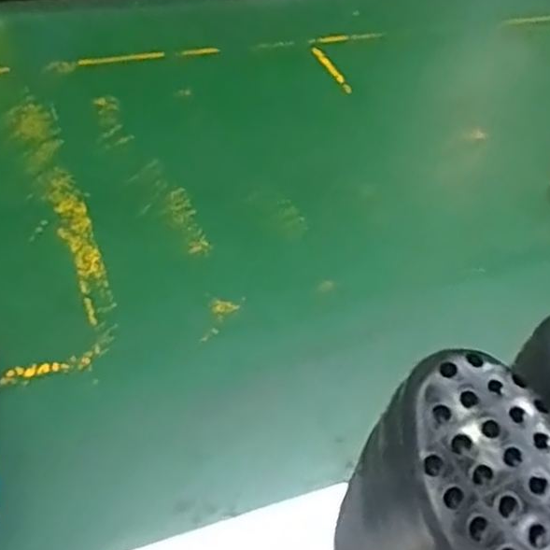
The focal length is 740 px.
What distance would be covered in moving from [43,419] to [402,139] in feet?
1.926

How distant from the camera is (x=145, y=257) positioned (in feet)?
2.245

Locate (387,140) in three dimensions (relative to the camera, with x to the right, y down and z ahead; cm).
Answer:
(14.3, -17.3, 94.2)

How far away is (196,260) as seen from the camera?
2.256ft

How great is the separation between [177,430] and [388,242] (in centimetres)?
28.1

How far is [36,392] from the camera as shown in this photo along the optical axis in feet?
1.876

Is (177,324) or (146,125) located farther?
(146,125)

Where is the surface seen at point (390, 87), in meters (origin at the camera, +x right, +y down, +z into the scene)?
(0.158, -0.257, 0.996)

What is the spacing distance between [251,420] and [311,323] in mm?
105

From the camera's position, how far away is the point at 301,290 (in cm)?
67.3

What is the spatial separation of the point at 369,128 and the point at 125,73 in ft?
1.030

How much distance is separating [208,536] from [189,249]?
0.284m

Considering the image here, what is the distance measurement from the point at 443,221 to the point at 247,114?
0.293 m

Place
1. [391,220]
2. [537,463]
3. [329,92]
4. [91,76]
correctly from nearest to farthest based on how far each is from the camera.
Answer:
1. [537,463]
2. [391,220]
3. [91,76]
4. [329,92]

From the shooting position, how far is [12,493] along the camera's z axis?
53.0 cm

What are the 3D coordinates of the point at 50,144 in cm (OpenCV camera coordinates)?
(-24.1, -14.1, 78.9)

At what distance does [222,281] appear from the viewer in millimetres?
670

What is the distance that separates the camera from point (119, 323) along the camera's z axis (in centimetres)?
62.5

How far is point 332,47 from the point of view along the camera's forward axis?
1.009 metres

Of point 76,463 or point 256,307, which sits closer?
point 76,463

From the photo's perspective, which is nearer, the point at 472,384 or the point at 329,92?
the point at 472,384

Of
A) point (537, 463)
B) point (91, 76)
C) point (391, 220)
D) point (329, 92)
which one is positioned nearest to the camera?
point (537, 463)

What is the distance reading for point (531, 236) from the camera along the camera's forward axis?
30.58 inches
